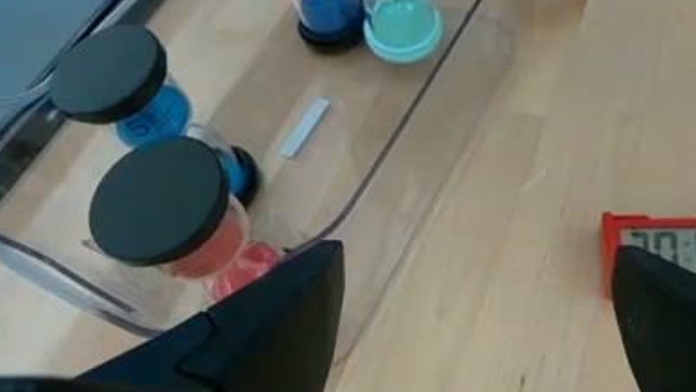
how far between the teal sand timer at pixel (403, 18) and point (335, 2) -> The straight-line distance between the teal sand timer at pixel (403, 18) and point (335, 2) is 0.059 m.
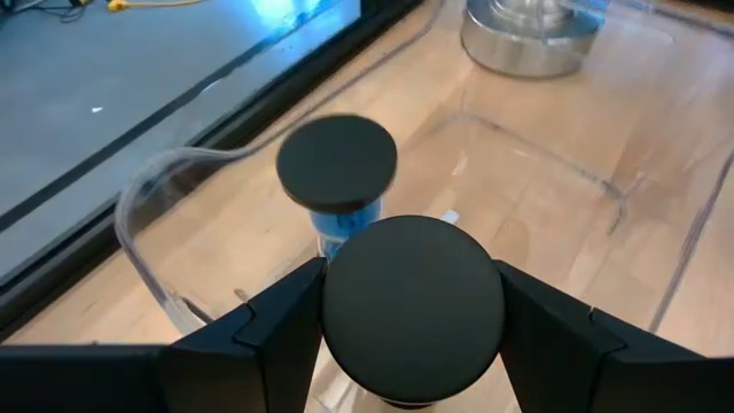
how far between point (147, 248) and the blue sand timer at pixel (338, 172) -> The straight-line distance between point (147, 248) and the blue sand timer at pixel (338, 172) is 0.172 m.
